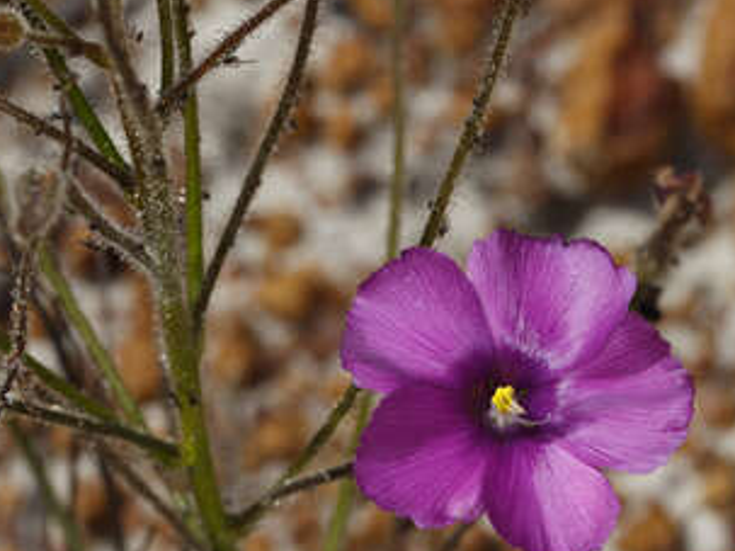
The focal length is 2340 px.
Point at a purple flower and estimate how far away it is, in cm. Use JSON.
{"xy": [513, 389], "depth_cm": 20.5}
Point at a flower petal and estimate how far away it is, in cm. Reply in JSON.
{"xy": [549, 294], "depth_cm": 20.0}
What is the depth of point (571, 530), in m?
0.192
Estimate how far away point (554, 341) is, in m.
0.202
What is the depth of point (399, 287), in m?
0.192
